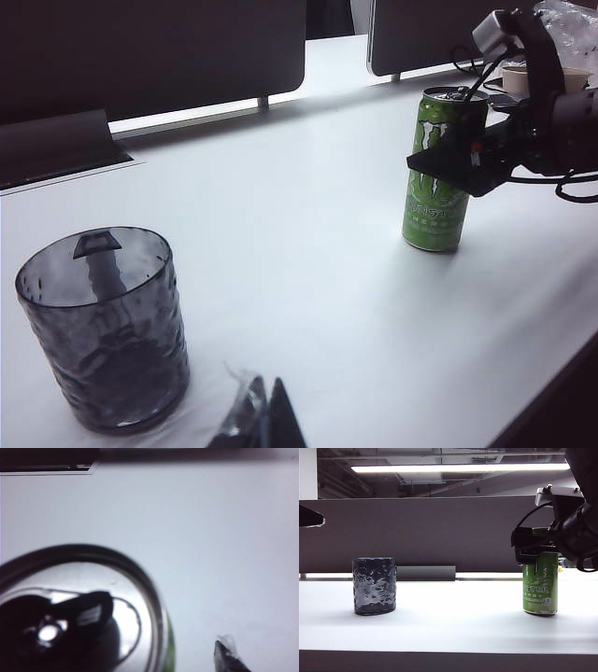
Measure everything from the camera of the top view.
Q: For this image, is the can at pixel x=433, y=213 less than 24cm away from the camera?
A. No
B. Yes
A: A.
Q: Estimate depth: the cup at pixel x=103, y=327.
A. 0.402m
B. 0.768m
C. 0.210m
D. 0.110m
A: C.
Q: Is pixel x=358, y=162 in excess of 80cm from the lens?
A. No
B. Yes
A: A.
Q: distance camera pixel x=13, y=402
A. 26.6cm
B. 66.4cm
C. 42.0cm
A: A.
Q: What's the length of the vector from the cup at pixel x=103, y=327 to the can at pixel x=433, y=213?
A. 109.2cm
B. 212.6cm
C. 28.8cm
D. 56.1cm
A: C.
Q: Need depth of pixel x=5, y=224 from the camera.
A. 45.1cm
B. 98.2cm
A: A.
